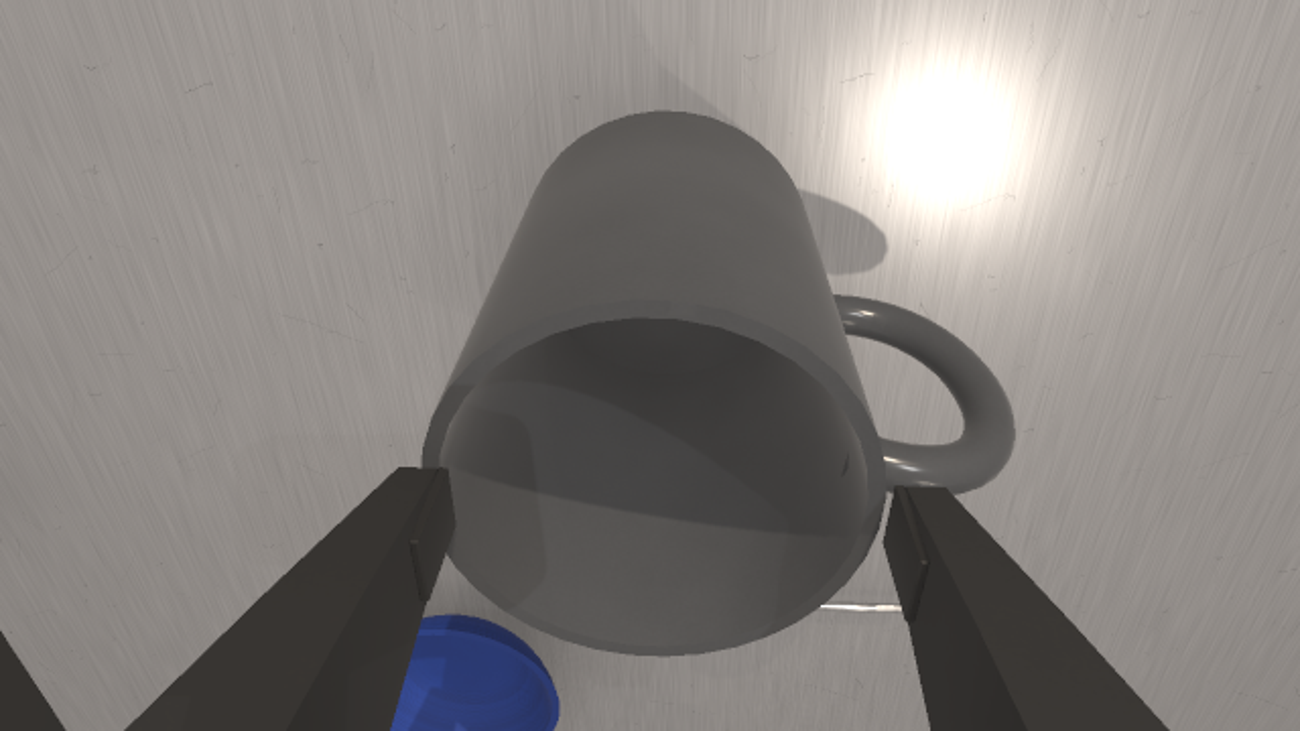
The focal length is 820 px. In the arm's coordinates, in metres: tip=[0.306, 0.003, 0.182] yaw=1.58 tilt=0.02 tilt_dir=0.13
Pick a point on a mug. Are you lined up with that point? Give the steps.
Mug: pixel (677, 421)
Going straight down, the gripper lands at: (676, 260)
Error right in the picture ≈ 0.003 m
Error up in the picture ≈ -0.036 m
Picture right, in the arm's axes = (cos(yaw), sin(yaw)) = (cos(1.58), sin(1.58)) = (-0.009, 1.000)
Picture up, in the arm's axes = (-sin(yaw), cos(yaw)) = (-1.000, -0.009)
Move = error right · picture right + error up · picture up = 0.003 · (-0.009, 1.000) + (-0.036) · (-1.000, -0.009) = (0.036, 0.003) m
Target = tip + move = (0.306, 0.003) + (0.036, 0.003) = (0.342, 0.006) m
Distance to move = √(0.036² + 0.003²) = 0.036 m
Lined up (within 0.02 m)? 0.036 ≥ 0.02, so no
